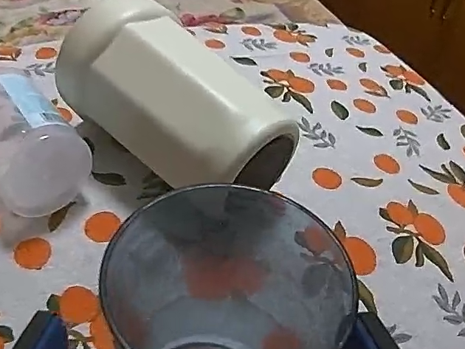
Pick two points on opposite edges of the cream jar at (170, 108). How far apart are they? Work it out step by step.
True size ≈ 7.2 cm
Edges: (133, 155), (215, 53)
Size in the image = √((215 − 133)² + (155 − 53)²) = 131 px
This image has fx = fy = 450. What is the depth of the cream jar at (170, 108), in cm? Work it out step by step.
Depth = focal length × true size ÷ size in the image = 450 × 7.2 ÷ 131 = 24.7 cm
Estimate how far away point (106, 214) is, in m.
0.25
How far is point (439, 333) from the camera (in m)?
0.22
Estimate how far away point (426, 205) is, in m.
0.29
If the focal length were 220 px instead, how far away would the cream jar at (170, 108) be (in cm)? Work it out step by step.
Depth = focal length × true size ÷ size in the image = 220 × 7.2 ÷ 131 = 12.1 cm
